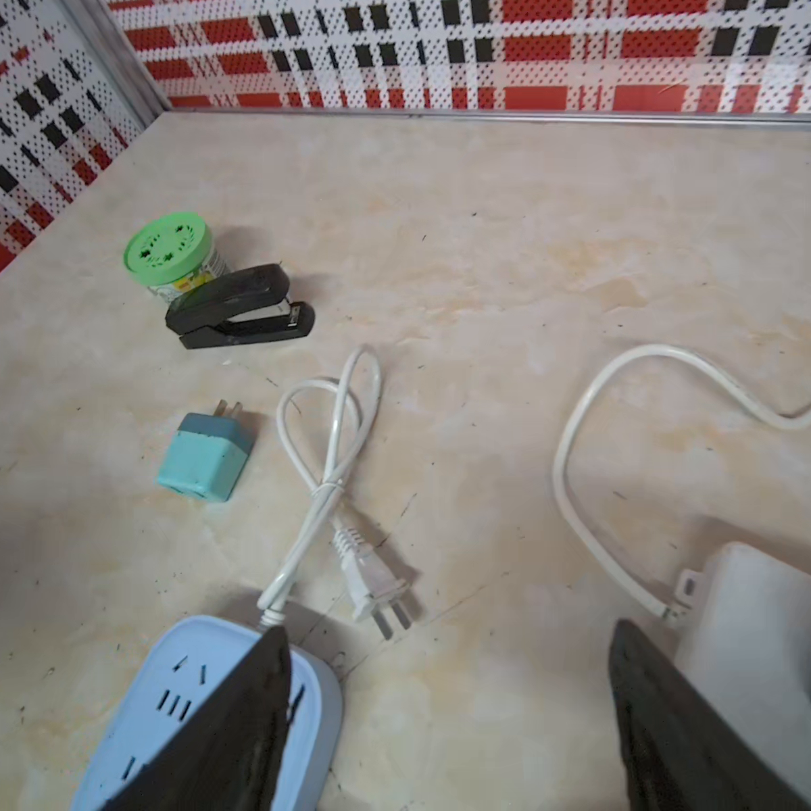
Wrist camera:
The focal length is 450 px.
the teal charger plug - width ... 47 mm
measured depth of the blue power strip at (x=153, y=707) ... 208 mm
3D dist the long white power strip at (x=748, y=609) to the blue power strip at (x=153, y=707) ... 266 mm
